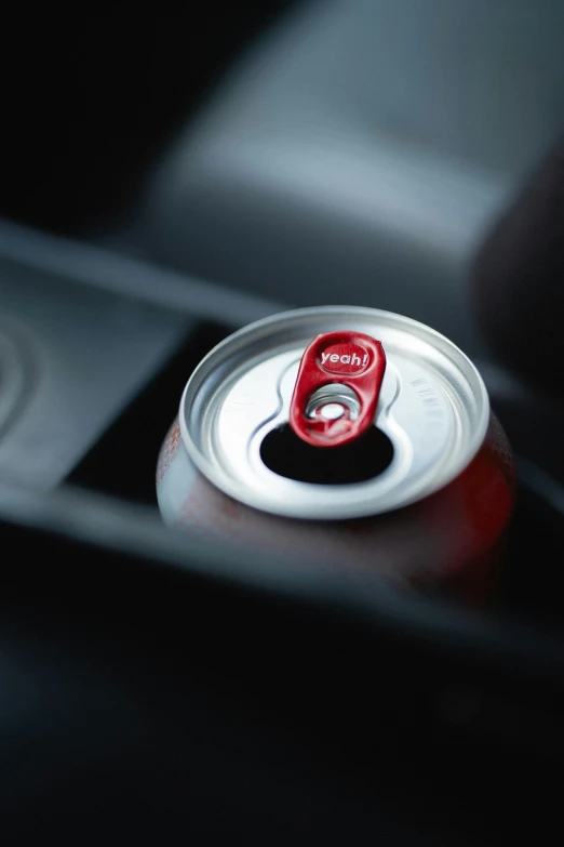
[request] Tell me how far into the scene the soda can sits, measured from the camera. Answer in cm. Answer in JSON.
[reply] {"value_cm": 25.1}
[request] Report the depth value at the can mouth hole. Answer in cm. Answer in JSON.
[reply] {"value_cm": 25.1}
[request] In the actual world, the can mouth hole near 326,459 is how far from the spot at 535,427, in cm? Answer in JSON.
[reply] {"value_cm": 9.2}
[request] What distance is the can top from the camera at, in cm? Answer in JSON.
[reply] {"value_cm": 25.2}
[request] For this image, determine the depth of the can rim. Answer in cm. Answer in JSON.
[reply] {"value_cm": 26.8}
